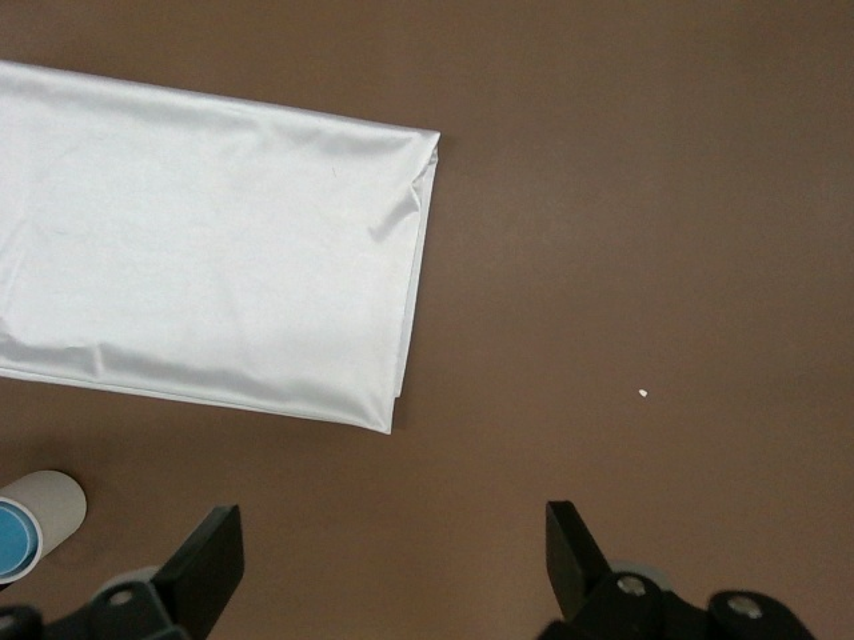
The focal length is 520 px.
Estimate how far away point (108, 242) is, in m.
0.588
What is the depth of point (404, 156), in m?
0.576
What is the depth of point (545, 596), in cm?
64.3
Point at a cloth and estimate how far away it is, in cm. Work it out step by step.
Pixel: (208, 250)
Edge pixels: (175, 399), (220, 97)
Size in pixels = √((220 - 175)² + (399 - 97)²) = 305 px
Actual size ≈ 34.8 cm
Depth = focal length × actual size / size in pixels = 520 × 34.8 / 305 = 59.3 cm
